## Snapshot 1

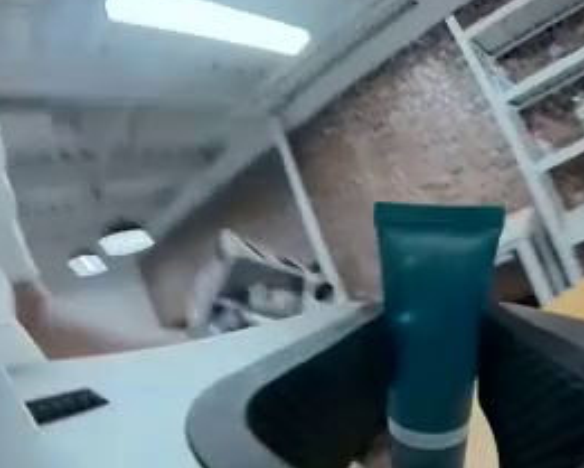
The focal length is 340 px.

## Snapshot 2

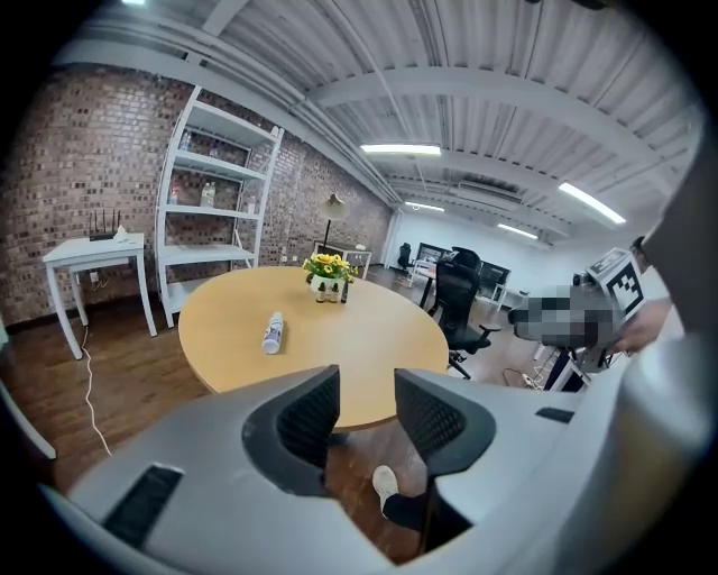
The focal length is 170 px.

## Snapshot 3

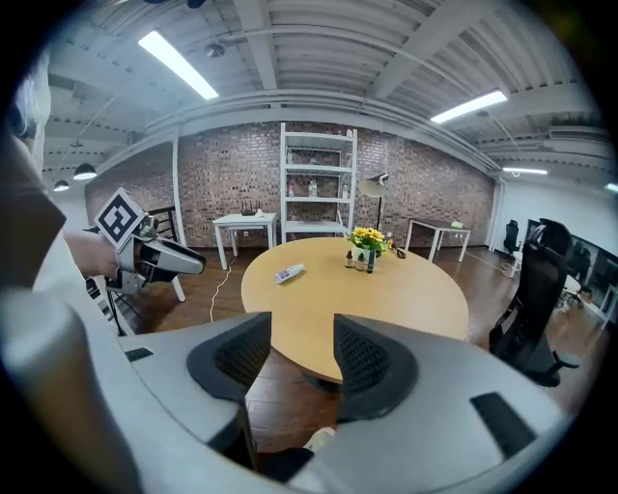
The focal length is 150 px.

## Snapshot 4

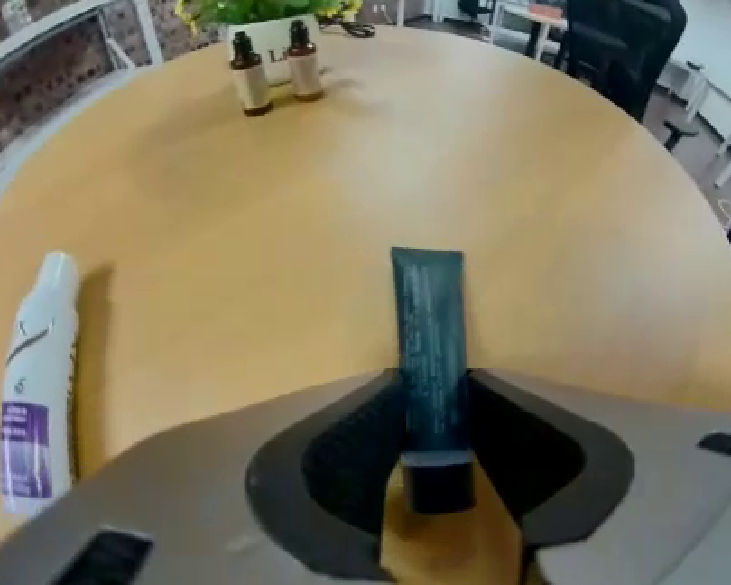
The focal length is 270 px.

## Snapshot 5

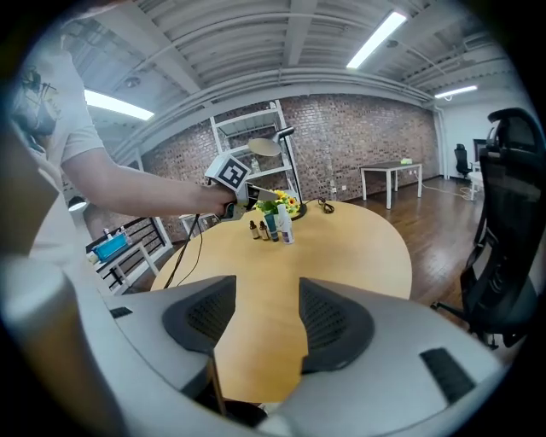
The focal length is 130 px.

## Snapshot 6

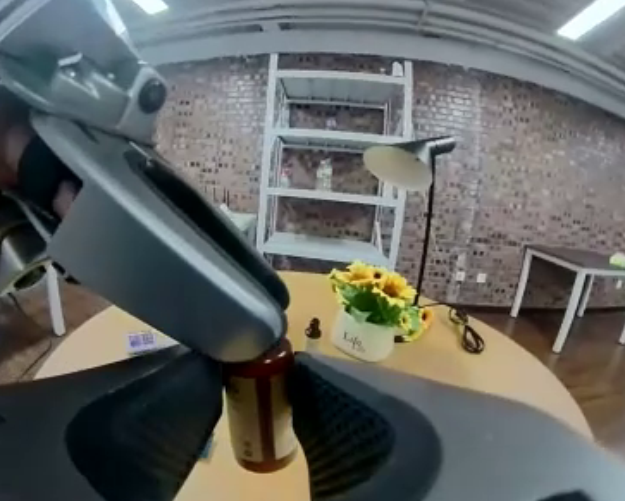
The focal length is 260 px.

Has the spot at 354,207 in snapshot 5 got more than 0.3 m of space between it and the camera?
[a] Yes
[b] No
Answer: a
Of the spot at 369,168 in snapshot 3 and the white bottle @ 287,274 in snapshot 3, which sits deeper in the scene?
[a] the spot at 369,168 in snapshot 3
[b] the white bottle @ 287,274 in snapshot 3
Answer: a
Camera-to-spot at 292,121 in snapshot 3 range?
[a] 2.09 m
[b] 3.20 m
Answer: a
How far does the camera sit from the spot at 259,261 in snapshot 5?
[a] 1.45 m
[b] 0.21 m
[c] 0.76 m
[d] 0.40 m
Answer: d
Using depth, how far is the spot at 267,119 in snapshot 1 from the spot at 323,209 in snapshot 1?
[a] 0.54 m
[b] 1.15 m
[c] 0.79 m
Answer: b
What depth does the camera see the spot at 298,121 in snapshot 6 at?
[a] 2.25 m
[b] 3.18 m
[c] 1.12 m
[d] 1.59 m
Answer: a
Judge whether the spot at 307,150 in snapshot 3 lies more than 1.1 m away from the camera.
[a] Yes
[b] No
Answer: a
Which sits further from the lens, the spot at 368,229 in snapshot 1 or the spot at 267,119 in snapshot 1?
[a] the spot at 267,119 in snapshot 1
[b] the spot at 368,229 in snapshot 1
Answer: a
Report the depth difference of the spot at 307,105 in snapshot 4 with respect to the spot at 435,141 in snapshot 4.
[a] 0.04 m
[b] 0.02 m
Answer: a
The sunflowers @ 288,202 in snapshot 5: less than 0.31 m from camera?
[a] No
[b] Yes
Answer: a
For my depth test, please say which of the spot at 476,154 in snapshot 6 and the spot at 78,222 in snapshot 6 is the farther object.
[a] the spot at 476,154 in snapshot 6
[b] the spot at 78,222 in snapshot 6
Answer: a
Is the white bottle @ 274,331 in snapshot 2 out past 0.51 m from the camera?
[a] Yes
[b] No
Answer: b
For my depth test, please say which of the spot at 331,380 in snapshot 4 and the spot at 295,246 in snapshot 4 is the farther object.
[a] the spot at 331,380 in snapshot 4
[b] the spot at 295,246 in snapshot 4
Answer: b
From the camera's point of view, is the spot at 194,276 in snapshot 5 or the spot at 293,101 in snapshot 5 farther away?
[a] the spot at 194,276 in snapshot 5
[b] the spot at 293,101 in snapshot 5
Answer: b
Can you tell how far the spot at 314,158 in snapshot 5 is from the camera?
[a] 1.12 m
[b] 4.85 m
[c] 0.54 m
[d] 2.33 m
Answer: d
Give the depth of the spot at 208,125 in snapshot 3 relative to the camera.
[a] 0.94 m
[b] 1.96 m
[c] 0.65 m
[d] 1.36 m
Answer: b
